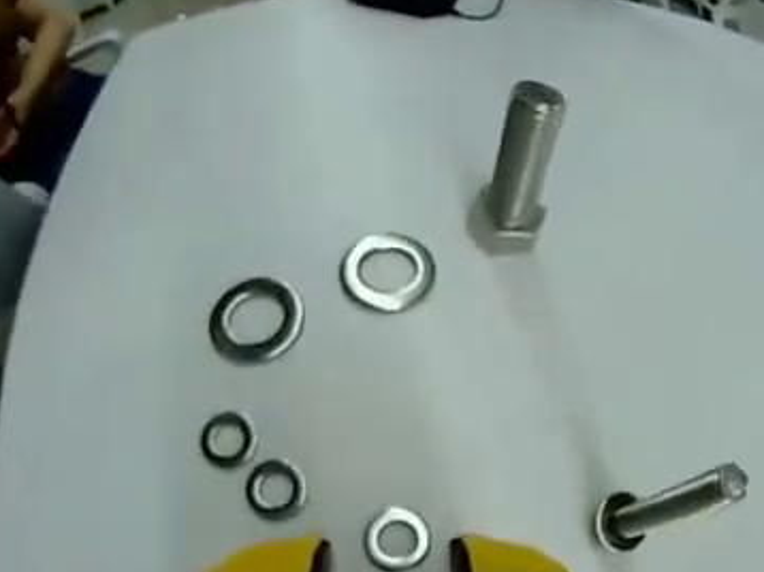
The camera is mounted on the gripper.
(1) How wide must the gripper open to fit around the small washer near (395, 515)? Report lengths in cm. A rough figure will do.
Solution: 2 cm
